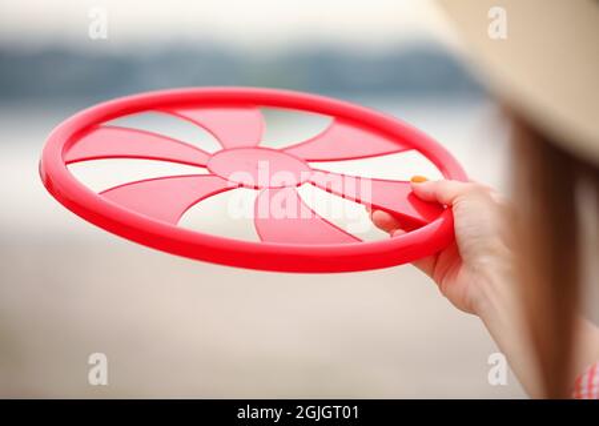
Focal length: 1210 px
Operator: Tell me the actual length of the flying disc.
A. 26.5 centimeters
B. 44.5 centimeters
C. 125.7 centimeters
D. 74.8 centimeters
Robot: A
